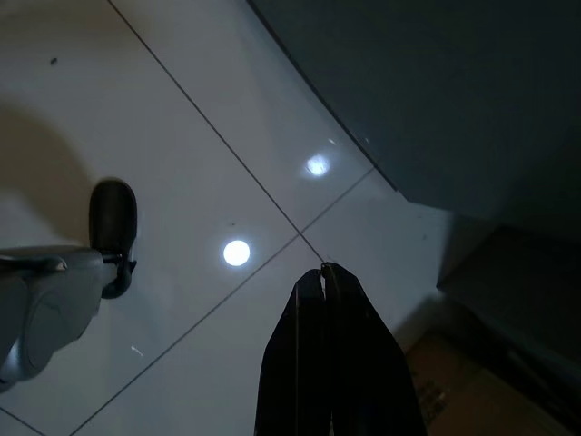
### Check whether the distance from the camera to point column 187, row 59 is below 100 cm. Answer yes or no.
yes

### Distance from camera: which is greater, point column 17, row 416 or point column 261, row 407?
point column 17, row 416

### the depth at point column 366, row 185 in centimetres? Roughly is fine.
around 68 cm

### distance from camera to point column 473, row 246 in centimetres? Roughly is fine.
around 79 cm

### Is point column 206, row 321 more distant from the camera than 40 cm? Answer yes or no.
yes

### What's the camera depth reading for point column 226, row 143 in centimetres? Roughly is fine.
around 62 cm

### Estimate how far point column 187, row 59 lies from point column 206, row 321 in the physical scene. Give it in centimetres. Roughly is fine.
around 44 cm

